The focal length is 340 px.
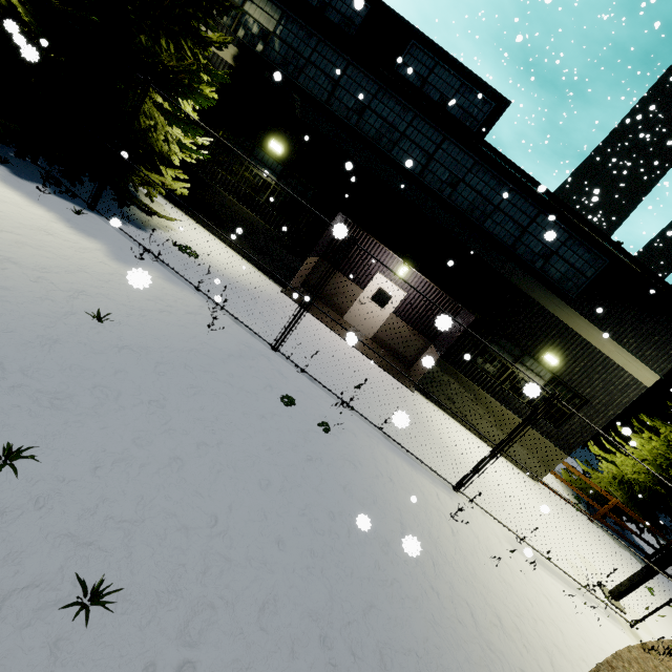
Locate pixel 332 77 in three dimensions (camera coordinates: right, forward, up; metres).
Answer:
(-0.12, 10.92, 8.41)

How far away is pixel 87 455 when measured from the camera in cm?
328

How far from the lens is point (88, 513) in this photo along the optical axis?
290 cm

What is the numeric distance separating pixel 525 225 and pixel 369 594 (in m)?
11.3

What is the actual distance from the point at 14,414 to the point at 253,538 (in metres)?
2.64

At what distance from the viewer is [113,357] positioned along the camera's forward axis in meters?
4.53

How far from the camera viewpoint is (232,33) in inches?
433

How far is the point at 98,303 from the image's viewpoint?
5234 millimetres

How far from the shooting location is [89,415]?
3.64 metres

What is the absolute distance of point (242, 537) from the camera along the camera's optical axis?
3594 millimetres

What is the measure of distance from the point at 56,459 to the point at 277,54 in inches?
515

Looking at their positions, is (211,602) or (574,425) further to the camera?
(574,425)

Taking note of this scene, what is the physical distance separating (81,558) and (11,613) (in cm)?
46

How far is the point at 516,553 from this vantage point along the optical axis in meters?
7.18

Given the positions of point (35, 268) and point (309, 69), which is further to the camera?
point (309, 69)

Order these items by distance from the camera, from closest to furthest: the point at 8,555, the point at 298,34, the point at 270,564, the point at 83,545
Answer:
the point at 8,555
the point at 83,545
the point at 270,564
the point at 298,34

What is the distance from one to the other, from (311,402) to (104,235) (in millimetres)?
5675

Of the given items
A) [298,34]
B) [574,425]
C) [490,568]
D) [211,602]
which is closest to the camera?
[211,602]

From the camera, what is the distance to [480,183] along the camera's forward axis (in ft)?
35.9

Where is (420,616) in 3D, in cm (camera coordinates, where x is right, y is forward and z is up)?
(106, 422, -353)

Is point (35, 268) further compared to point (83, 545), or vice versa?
point (35, 268)

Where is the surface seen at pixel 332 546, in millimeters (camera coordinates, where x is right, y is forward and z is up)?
(-46, 4238, -2656)

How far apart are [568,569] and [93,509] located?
10284mm
